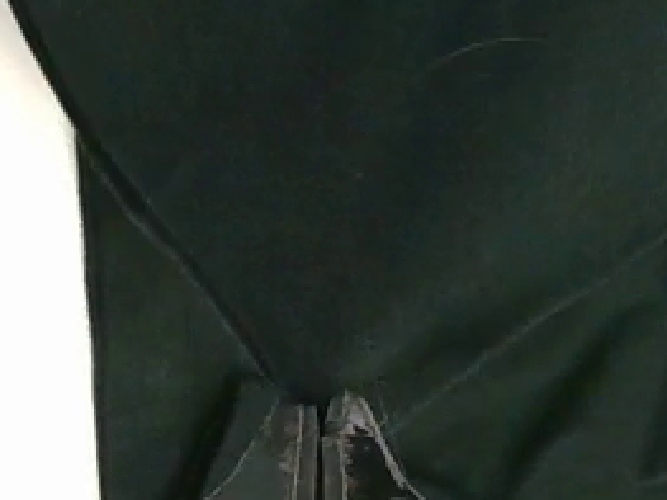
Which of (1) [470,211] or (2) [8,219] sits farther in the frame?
(1) [470,211]

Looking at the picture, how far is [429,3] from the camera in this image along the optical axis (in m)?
0.237

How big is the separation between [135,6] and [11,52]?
0.028 metres

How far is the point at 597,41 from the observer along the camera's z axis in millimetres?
255

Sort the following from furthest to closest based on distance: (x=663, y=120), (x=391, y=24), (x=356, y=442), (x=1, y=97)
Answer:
(x=663, y=120) > (x=391, y=24) > (x=1, y=97) > (x=356, y=442)

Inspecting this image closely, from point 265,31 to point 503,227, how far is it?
0.079 meters

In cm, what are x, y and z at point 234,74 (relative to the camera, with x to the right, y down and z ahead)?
(-2.2, -3.9, 22.5)

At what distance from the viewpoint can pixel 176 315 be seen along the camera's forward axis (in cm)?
23.3

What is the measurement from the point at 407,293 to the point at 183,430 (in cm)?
6.4

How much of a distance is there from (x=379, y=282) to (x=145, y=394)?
2.46 inches

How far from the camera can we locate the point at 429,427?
0.888 feet

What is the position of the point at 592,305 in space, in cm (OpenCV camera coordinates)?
(7.4, 1.6, 28.5)

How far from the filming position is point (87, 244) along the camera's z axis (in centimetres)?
22.1

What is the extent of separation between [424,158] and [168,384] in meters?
0.082

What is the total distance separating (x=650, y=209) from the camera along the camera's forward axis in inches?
10.94

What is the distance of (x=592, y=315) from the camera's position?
0.286 metres

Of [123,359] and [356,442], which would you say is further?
[123,359]

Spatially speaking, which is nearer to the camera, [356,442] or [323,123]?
[356,442]

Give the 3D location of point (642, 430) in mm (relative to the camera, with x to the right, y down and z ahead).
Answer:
(95, 55, 303)

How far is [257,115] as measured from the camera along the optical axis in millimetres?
228

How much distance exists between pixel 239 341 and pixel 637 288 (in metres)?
0.124

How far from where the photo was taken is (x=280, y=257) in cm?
23.7

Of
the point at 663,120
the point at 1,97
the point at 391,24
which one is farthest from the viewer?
the point at 663,120
